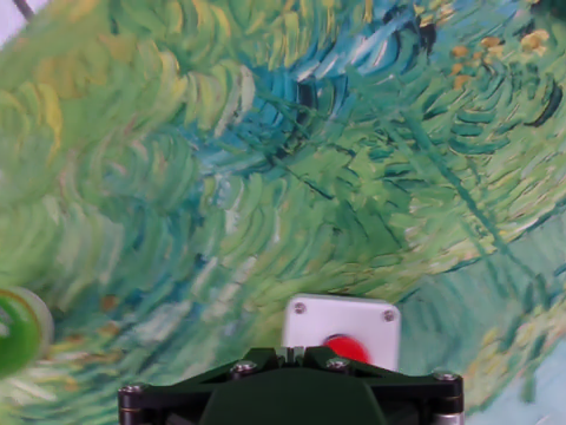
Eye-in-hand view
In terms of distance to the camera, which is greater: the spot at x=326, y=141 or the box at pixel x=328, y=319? the spot at x=326, y=141
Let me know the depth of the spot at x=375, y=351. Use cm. 34.0 cm
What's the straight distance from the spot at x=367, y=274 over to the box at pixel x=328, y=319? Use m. 0.082 m
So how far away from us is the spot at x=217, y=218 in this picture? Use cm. 41.9 cm
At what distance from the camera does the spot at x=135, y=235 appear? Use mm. 421 mm
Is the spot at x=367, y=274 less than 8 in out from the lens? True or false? false
